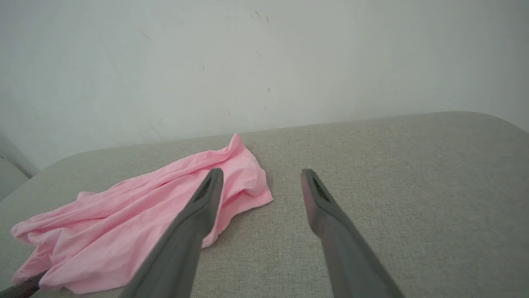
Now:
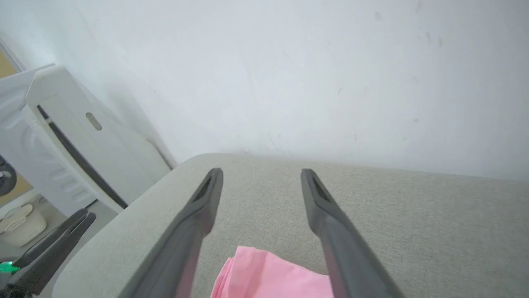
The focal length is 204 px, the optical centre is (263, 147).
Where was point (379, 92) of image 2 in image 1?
[236, 68]
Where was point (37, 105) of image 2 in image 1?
out of view
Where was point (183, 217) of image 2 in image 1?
on the gripper
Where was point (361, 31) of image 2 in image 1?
[206, 13]
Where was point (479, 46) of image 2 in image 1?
[293, 22]
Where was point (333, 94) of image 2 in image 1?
[201, 74]
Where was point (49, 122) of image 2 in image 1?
out of view
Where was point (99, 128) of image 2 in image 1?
out of view
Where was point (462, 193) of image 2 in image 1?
[294, 130]
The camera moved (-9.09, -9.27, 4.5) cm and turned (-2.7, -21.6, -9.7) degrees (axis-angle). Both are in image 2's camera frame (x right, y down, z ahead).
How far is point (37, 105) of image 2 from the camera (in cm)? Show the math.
Same point in image 1: out of view, so can't triangulate
Depth ≈ 69.3 cm
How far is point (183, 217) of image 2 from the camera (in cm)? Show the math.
Same point in image 1: it moves with the camera, so can't triangulate
Depth ≈ 7.5 cm
